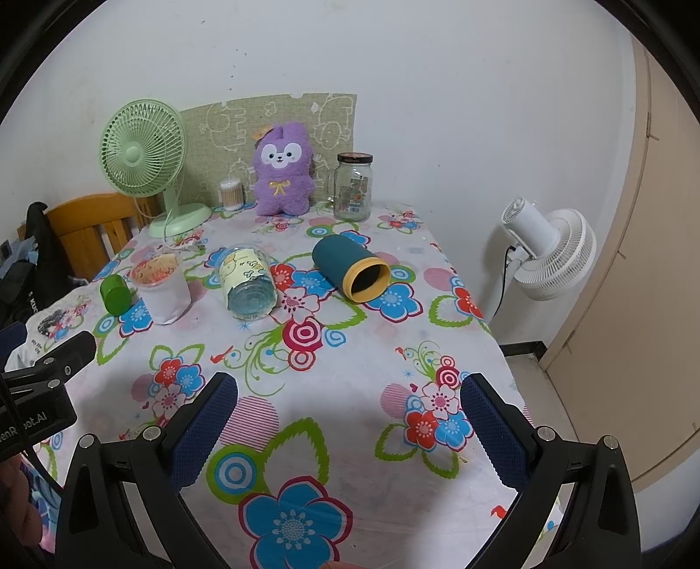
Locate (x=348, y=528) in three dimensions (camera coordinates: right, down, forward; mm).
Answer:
(0, 171, 146)

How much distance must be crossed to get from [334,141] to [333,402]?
58.5cm

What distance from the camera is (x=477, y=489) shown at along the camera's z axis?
165mm

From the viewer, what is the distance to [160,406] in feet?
0.685

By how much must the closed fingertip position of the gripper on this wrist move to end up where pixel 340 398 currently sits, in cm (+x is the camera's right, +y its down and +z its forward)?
(-0.8, 5.8, 11.2)

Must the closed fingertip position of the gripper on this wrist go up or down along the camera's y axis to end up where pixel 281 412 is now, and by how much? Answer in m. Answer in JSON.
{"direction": "down", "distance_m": 0.068}

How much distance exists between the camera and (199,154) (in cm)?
55.1

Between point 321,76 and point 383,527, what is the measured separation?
30.09 inches

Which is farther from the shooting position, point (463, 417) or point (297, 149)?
point (297, 149)

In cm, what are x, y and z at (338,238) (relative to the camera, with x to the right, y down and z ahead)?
(-1.4, -8.5, 37.8)

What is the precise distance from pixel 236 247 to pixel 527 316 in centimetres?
117.7

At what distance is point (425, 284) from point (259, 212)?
16.00 inches

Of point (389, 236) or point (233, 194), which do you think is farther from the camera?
point (233, 194)

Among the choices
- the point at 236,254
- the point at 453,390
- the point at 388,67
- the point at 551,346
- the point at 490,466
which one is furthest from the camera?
the point at 551,346

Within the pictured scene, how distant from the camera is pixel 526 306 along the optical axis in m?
0.983

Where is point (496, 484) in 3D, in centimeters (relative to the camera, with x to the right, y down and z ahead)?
(12.9, 16.2, 16.6)

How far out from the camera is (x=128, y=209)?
56.0cm

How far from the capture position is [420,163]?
2.026ft

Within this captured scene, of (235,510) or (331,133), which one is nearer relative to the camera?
(235,510)

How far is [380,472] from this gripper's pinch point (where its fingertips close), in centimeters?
12.1

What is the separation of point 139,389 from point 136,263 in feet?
1.071

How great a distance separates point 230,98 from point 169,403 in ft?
2.145

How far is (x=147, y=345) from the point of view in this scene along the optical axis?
0.267 metres

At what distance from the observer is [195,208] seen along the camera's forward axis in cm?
57.7

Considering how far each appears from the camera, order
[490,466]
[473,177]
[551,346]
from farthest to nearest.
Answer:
[551,346] > [473,177] > [490,466]

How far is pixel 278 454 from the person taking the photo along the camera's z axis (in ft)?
0.631

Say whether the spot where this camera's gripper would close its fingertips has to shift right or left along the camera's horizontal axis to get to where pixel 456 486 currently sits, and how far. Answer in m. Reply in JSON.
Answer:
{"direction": "right", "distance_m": 0.088}
